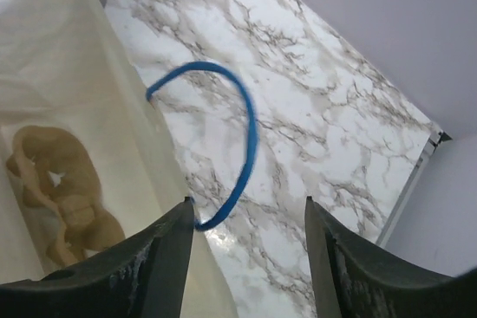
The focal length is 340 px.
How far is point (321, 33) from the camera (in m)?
0.61
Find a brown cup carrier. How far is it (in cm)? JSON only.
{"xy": [45, 150], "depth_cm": 40.8}
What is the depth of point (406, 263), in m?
0.08
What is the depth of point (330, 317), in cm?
9.8
